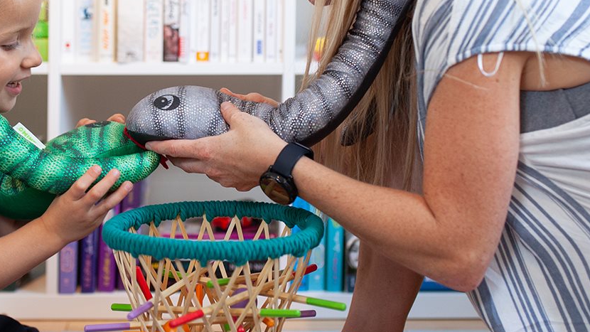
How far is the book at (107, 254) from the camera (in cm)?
189.4
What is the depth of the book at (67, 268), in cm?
186.7
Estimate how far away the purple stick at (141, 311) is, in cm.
101.1
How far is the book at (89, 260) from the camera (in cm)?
188.8
